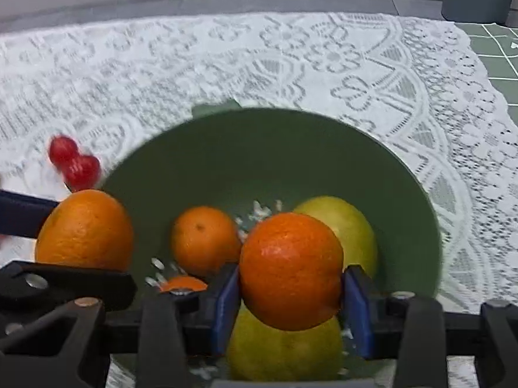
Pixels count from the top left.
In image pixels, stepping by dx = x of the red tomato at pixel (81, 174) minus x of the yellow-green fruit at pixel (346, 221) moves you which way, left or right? left
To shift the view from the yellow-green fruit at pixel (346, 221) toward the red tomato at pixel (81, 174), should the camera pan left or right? left
